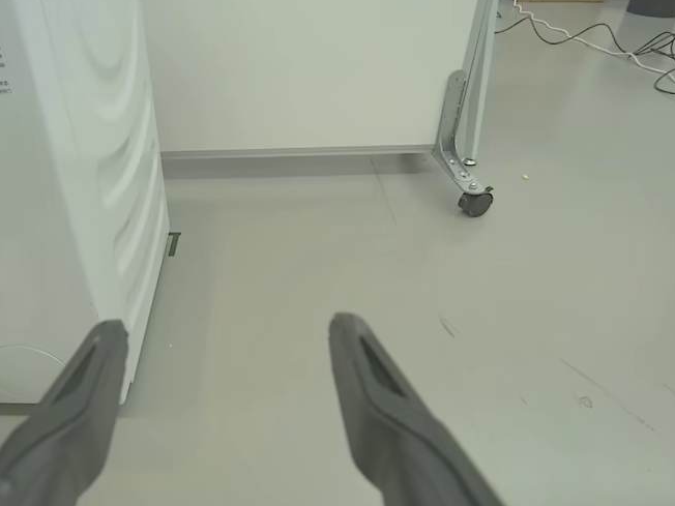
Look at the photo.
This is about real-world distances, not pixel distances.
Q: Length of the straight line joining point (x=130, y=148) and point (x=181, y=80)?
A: Around 393 millimeters.
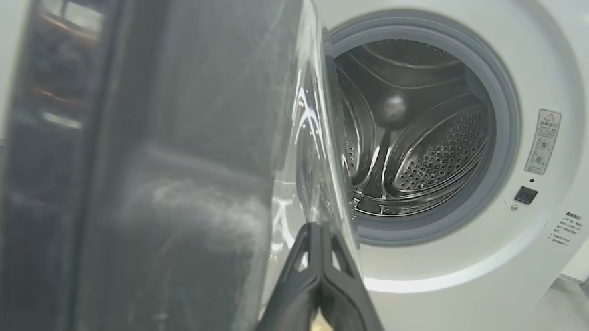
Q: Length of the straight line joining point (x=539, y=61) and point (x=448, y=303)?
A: Around 361 millimeters.
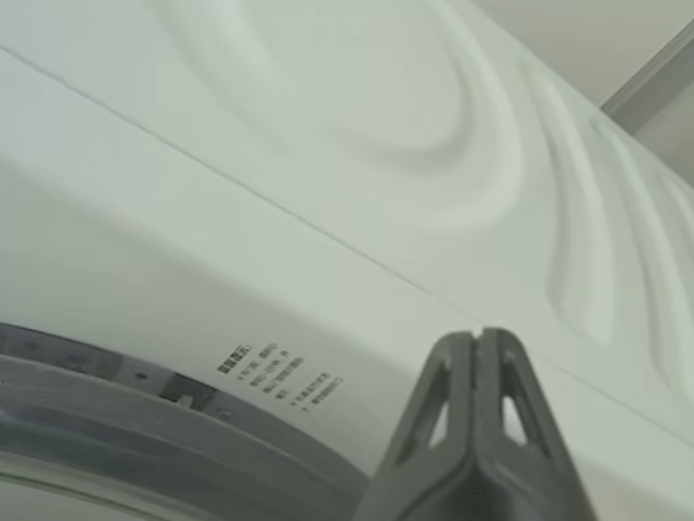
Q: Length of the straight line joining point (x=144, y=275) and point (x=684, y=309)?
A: Around 371 millimeters.
